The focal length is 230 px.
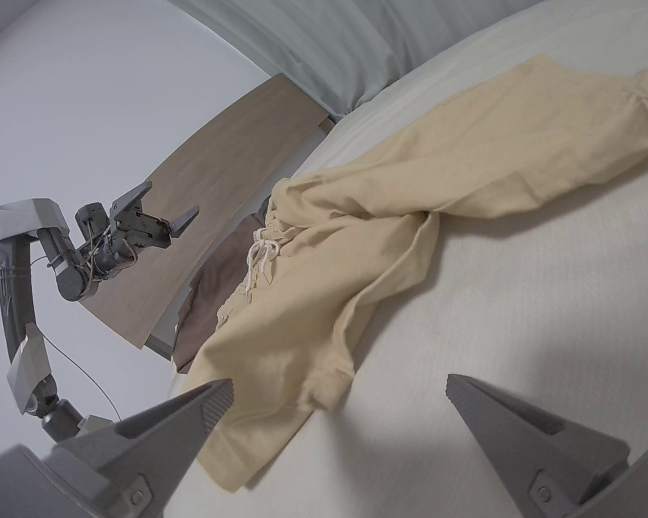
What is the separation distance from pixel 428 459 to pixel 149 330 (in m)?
0.99

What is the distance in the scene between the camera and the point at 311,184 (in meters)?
0.25

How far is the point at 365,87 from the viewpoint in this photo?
1031mm

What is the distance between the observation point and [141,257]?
767mm

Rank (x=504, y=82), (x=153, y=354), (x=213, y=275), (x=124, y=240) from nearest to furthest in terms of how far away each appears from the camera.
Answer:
(x=504, y=82), (x=124, y=240), (x=213, y=275), (x=153, y=354)

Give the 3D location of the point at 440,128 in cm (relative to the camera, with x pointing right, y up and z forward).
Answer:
(11.1, 12.8, 19.3)

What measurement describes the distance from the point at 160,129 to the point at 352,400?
50.49 inches

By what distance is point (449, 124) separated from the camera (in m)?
0.19

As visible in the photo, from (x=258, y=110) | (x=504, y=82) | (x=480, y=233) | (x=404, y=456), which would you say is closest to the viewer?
(x=404, y=456)

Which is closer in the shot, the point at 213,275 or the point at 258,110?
the point at 213,275

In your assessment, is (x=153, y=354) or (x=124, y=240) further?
(x=153, y=354)

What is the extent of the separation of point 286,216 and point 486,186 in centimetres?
23.6

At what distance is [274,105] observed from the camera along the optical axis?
3.603 feet

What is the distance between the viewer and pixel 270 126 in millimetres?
1078

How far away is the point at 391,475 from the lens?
0.07 m

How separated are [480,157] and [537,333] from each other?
0.09 metres

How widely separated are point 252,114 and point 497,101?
1.17 m

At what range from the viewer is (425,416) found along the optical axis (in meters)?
0.07

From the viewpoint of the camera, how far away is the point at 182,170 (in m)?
0.87

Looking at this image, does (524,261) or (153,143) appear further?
(153,143)

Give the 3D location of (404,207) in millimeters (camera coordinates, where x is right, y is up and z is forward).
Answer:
(47, 30, 131)

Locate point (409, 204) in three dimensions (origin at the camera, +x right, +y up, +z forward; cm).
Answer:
(4.8, 3.1, 12.7)

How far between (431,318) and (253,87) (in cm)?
151.6
